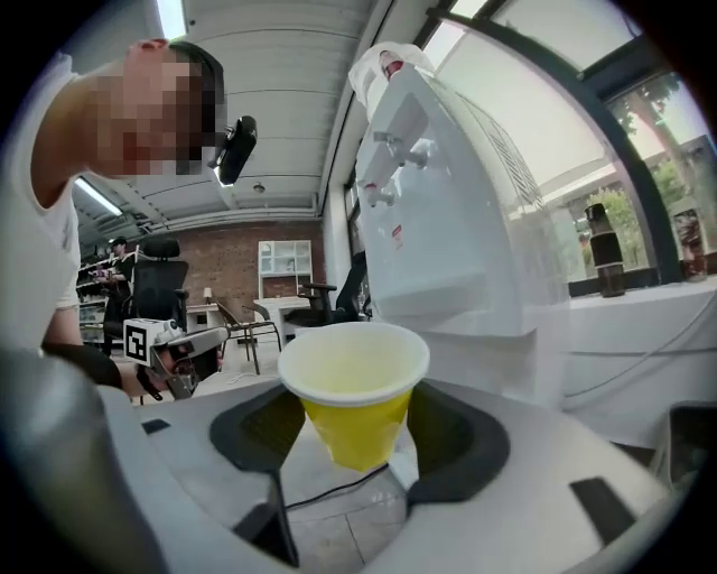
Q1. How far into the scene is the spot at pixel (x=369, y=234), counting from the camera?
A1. That's 37 cm.

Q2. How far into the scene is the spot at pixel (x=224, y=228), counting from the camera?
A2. That's 287 cm.

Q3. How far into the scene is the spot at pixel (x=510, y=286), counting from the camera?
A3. That's 10 cm.

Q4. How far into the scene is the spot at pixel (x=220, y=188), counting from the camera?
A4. That's 215 cm.

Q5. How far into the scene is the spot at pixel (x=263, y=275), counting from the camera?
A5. That's 288 cm.

